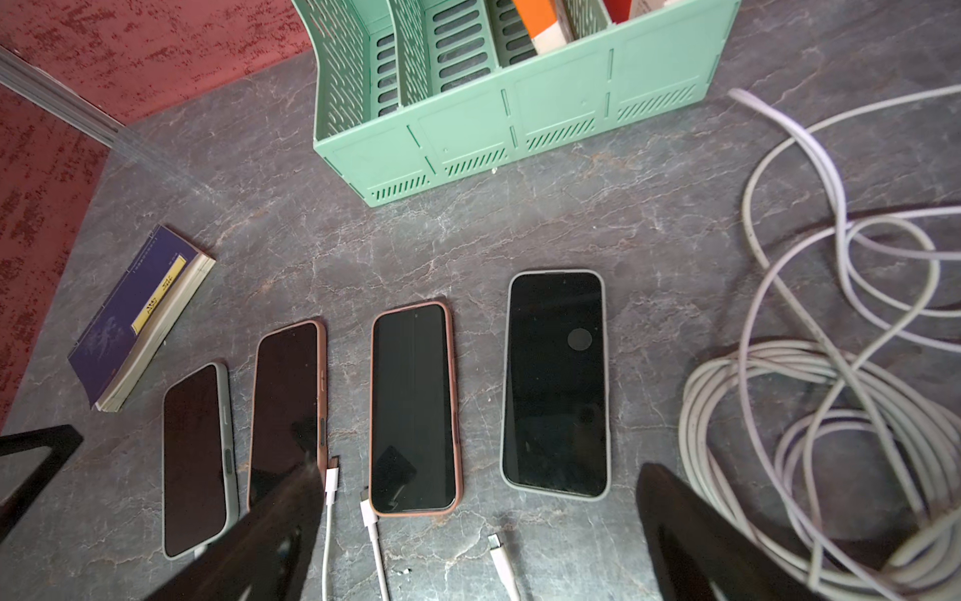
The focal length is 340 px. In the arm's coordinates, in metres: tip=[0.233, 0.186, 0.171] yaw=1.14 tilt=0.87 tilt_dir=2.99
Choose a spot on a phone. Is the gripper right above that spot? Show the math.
Phone: at (555, 432)
Going straight down, the gripper lands at: (545, 454)
Error right in the image ~ 0.008 m
Error up in the image ~ 0.014 m
Image right, in the arm's axes = (cos(yaw), sin(yaw)) = (cos(1.14), sin(1.14)) = (0.418, 0.909)
Image up, in the arm's axes = (-sin(yaw), cos(yaw)) = (-0.909, 0.418)
Move = error right * image right + error up * image up = 0.008 * (0.418, 0.909) + 0.014 * (-0.909, 0.418) = (-0.009, 0.013) m
New position = tip + move = (0.233, 0.186) + (-0.009, 0.013) = (0.224, 0.199) m
Distance to move = sqrt((-0.009)**2 + 0.013**2) = 0.016 m
Lined up (within 0.02 m)? 0.016 < 0.02, so yes
